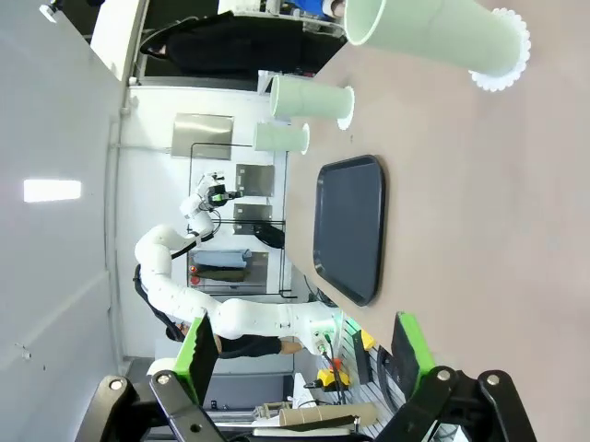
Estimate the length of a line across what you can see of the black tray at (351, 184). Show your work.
Real size ≈ 26.5 cm
Edges: (345, 295), (352, 159)
Size in the image = sqrt((352 - 345)^2 + (295 - 159)^2) = 136 px
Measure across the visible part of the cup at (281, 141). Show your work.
Real size ≈ 7.2 cm
Edges: (281, 150), (282, 126)
Size in the image = sqrt((282 - 281)^2 + (150 - 126)^2) = 24 px
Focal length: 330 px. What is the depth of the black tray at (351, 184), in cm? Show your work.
Depth = focal length * real size / size in the image = 330 * 26.5 / 136 = 64.3 cm
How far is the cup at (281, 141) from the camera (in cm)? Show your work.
Depth = focal length * real size / size in the image = 330 * 7.2 / 24 = 99.0 cm
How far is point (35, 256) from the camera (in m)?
2.102
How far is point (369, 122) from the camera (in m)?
0.575
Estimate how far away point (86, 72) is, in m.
2.542
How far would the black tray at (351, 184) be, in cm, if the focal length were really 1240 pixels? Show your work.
Depth = focal length * real size / size in the image = 1240 * 26.5 / 136 = 241.6 cm
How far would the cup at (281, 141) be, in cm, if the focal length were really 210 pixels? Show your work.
Depth = focal length * real size / size in the image = 210 * 7.2 / 24 = 63.0 cm
